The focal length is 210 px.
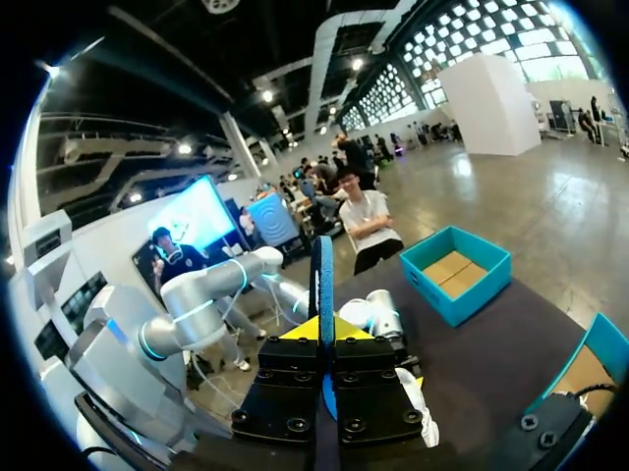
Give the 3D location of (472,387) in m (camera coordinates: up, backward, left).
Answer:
(-0.394, -0.349, -0.388)

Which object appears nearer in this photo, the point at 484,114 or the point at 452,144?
the point at 484,114

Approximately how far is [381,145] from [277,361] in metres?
7.57

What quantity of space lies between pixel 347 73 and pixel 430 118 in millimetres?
3360

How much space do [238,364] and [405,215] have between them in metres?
3.33

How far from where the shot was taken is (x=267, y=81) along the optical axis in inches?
182.36

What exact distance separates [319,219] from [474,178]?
337.9 centimetres

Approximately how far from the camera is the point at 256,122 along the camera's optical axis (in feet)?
20.49

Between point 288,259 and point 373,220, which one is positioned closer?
point 373,220

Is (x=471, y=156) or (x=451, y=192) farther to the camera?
(x=471, y=156)

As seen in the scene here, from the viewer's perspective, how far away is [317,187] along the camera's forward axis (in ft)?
12.95

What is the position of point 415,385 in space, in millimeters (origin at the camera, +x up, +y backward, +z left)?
(-358, -389, -216)

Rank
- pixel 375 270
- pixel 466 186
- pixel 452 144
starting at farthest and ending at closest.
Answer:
pixel 452 144, pixel 466 186, pixel 375 270

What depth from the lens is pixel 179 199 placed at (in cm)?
175.4

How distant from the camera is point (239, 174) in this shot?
6455 millimetres

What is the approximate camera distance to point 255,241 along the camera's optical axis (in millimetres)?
4680

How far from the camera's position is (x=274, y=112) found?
6216 mm

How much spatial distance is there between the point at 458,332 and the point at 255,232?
4.62 m

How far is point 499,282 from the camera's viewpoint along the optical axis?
0.53m

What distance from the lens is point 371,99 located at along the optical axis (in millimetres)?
6269

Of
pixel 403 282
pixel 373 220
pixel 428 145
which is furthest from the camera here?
pixel 428 145

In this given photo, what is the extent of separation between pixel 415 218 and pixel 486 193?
1387 mm

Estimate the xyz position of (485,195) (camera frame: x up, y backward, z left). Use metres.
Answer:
(0.747, -2.626, -2.569)
